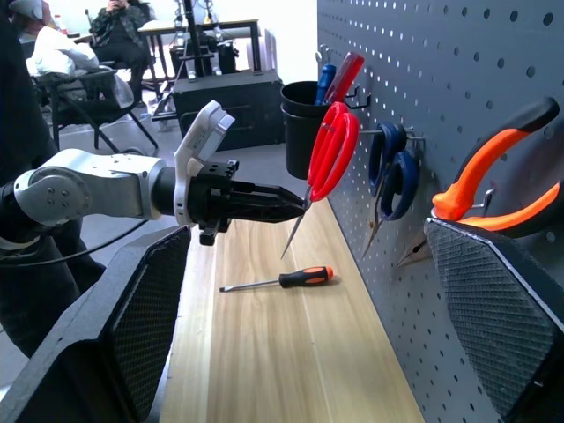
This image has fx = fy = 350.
In this picture, how far from the camera is the spot at pixel (319, 293)?
Answer: 52.4 centimeters.
The spot at pixel (495, 325) vs the spot at pixel (189, 186): is the first one farther from the camera? Reply YES or NO.
Answer: NO.
The spot at pixel (238, 248): how much farther than the spot at pixel (394, 188)?
Answer: 31.8 centimeters.
The spot at pixel (148, 370) or the spot at pixel (478, 90): which one is nearer the camera?
Answer: The spot at pixel (148, 370).
What is the direct line distance between the spot at pixel (394, 188) and the spot at pixel (238, 248)?
Answer: 37.2 centimeters.
